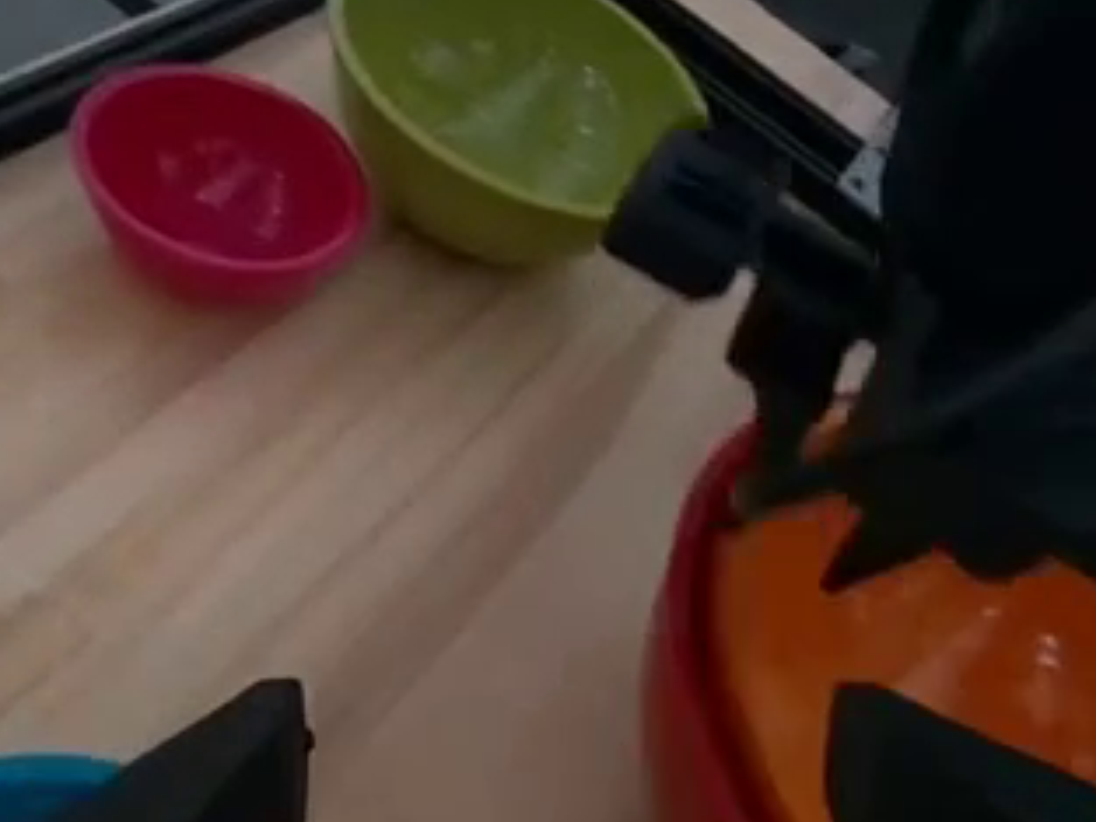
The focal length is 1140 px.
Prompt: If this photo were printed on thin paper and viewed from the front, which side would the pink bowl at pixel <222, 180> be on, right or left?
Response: Left

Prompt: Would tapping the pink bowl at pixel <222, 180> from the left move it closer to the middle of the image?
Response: Yes

